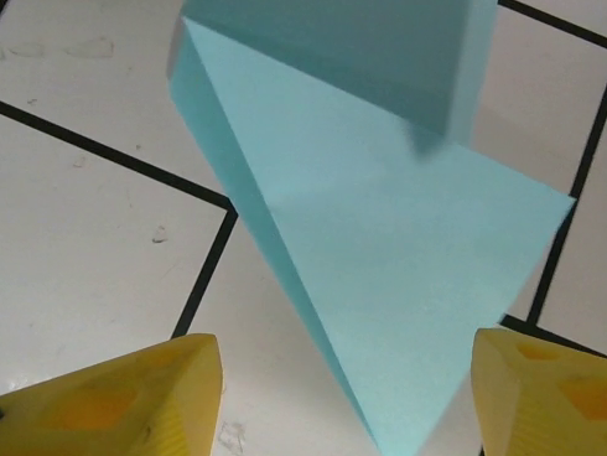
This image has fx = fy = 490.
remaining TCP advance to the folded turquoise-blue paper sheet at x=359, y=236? 34 mm
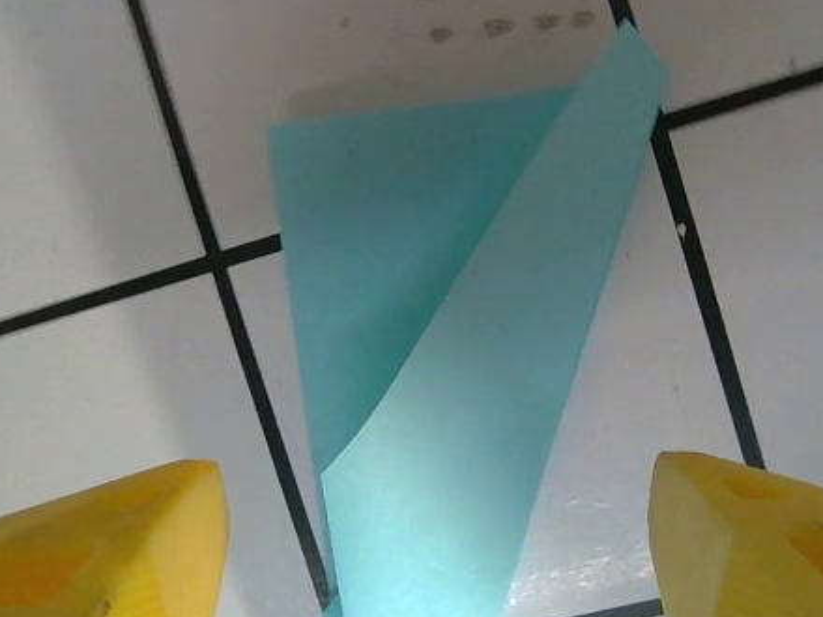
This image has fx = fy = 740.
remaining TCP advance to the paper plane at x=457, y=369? 59 mm
